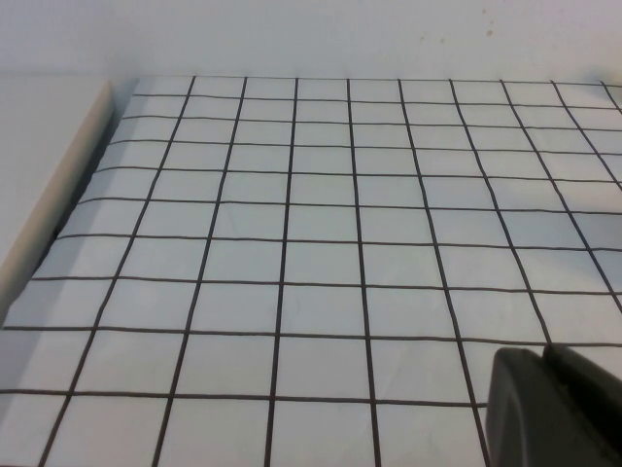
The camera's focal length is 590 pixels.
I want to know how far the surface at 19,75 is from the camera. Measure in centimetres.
53.9 centimetres.
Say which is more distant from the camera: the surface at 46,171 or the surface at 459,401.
The surface at 46,171.
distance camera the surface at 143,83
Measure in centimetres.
53.0 centimetres.
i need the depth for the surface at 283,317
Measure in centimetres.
31.7 centimetres.
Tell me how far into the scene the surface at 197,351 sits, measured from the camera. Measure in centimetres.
29.8 centimetres.
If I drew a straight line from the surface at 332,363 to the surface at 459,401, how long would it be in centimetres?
6.2 centimetres.
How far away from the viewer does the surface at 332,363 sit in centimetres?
29.4 centimetres.
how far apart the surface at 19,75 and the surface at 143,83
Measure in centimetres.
11.4 centimetres.
